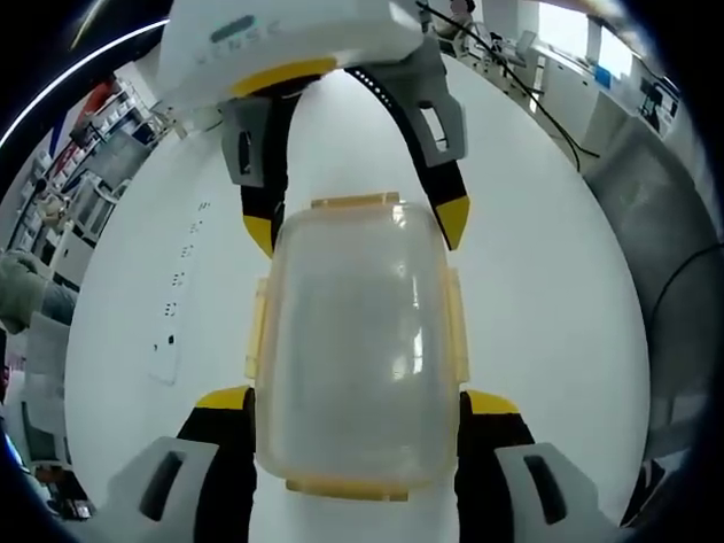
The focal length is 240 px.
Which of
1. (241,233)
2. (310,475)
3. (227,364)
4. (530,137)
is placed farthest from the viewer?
(530,137)

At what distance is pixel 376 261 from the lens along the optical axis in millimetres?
144

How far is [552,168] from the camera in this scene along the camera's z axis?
0.833 feet

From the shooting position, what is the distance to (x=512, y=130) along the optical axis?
30.3 centimetres

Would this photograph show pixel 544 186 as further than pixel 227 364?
Yes

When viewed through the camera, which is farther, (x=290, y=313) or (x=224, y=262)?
(x=224, y=262)

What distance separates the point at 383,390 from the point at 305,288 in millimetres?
73

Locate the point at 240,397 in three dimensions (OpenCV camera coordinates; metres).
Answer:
(-0.054, 0.055, 0.087)

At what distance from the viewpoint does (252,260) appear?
24.4 cm

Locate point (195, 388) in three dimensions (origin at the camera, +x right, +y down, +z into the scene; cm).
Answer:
(-17.1, 11.8, 18.4)

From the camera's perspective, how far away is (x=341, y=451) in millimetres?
100

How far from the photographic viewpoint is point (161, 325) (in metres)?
0.226

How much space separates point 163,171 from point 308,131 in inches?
17.98

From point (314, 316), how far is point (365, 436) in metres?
0.073

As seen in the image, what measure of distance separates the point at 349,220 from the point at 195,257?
9.36 inches

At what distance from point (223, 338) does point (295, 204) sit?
169mm

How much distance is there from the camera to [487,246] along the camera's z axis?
0.212 metres

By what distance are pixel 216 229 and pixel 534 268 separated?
1.233 ft

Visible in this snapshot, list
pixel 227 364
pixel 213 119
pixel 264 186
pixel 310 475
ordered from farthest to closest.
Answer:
pixel 213 119
pixel 227 364
pixel 264 186
pixel 310 475

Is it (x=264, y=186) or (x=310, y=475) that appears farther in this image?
(x=264, y=186)

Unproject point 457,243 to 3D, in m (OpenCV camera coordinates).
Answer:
(0.060, -0.018, 0.144)

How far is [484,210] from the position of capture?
0.758 feet

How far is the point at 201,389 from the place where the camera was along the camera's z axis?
0.600ft
